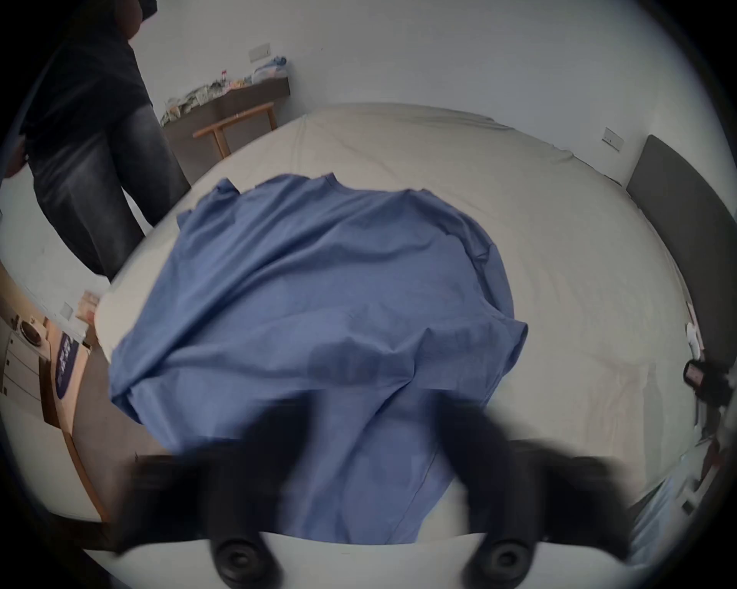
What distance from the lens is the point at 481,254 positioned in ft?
0.739

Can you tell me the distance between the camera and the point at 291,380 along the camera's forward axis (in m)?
0.157

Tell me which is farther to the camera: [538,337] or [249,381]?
[538,337]

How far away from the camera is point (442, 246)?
23.7 cm

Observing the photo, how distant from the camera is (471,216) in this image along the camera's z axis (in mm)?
283

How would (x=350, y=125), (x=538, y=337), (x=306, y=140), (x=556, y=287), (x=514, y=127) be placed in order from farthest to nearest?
(x=514, y=127) > (x=350, y=125) > (x=306, y=140) > (x=556, y=287) > (x=538, y=337)

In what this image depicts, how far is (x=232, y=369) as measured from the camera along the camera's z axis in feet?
0.513

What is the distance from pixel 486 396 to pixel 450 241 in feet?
0.570

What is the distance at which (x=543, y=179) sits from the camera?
40.2cm

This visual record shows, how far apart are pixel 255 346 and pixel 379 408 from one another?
11.0cm

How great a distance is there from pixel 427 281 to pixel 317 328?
0.113 metres

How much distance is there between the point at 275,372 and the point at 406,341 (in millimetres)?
107

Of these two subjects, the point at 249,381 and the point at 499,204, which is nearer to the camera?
the point at 249,381

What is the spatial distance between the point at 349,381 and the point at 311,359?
3.4cm

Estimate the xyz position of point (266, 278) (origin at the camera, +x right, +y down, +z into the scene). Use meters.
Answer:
(-0.104, -0.018, 0.207)

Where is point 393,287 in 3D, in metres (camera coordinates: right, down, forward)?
(0.023, -0.007, 0.206)

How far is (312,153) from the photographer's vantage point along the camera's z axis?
43.5 cm

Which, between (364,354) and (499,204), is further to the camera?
(499,204)

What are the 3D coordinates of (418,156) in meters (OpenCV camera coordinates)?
(0.111, -0.307, 0.412)

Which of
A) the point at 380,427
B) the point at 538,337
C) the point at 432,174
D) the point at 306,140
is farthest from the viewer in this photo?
the point at 306,140

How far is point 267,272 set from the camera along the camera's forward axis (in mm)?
206

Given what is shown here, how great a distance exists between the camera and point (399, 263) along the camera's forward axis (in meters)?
0.225

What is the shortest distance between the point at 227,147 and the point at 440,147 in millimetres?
956
